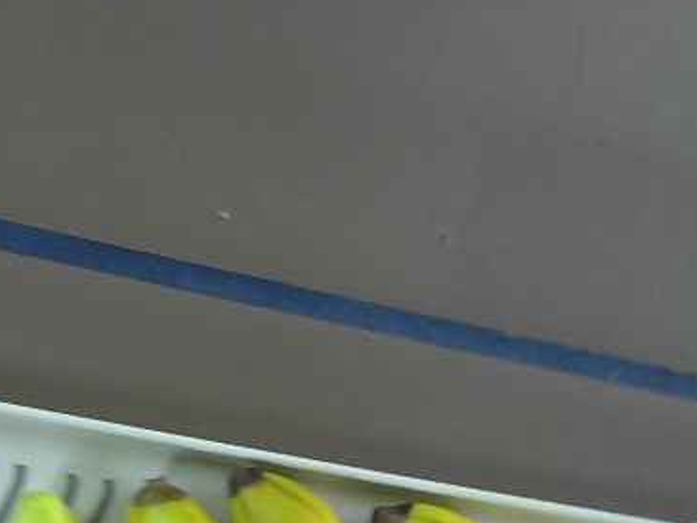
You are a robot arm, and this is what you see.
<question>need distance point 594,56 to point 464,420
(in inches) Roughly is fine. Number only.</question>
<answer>6</answer>
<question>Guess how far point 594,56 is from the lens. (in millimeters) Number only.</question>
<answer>341</answer>
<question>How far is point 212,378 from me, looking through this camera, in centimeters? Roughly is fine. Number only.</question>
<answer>30</answer>
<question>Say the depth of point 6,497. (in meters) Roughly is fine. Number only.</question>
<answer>0.28</answer>
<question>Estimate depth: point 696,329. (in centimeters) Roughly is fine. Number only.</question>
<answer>34</answer>
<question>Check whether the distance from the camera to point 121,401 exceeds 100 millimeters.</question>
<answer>yes</answer>
